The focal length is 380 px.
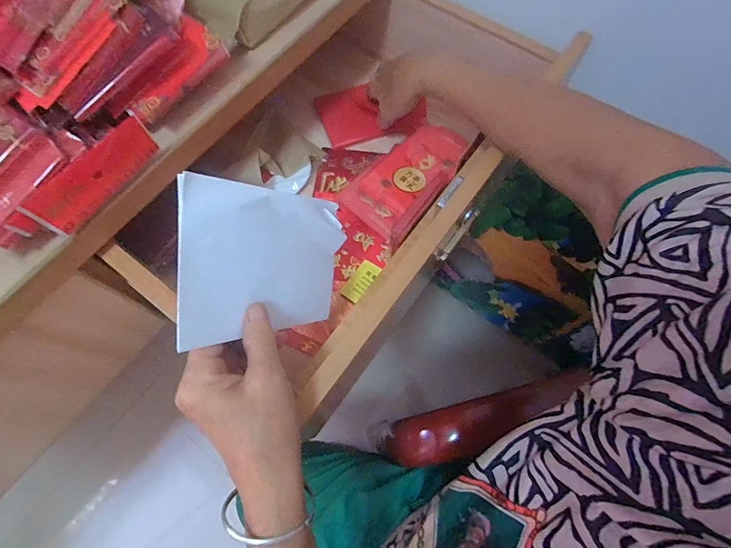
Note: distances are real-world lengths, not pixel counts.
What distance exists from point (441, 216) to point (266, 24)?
0.819 ft

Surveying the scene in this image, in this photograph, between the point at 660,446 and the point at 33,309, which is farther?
the point at 33,309

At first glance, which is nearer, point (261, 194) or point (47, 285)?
point (261, 194)

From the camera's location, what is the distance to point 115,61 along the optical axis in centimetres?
28.0

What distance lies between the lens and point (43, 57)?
0.868 feet

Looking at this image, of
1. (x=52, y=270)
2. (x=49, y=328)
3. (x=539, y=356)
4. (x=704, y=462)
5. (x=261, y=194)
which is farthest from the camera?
(x=539, y=356)

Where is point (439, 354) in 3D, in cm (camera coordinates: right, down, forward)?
(23.8, 25.6, 121.9)

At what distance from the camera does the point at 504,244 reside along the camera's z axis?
30.98 inches

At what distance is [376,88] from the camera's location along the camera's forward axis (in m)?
0.44

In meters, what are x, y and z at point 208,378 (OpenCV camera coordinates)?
(-0.094, 0.062, 0.227)

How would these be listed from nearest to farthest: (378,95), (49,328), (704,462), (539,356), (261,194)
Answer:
(704,462) → (261,194) → (49,328) → (378,95) → (539,356)

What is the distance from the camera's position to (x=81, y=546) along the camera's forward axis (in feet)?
3.51

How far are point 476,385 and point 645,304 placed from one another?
40.54 inches

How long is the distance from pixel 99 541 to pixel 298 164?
4.250 ft

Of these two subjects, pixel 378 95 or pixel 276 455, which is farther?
pixel 378 95

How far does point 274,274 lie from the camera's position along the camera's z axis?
11.27 inches

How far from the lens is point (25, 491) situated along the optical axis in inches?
39.66

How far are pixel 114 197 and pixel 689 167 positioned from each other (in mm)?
412

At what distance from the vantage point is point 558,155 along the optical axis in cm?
31.1

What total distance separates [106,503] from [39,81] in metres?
1.31

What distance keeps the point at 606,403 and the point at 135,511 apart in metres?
1.44

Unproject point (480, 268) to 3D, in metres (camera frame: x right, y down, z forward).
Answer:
(0.275, -0.012, 0.912)

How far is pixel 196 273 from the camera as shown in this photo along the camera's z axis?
229 mm
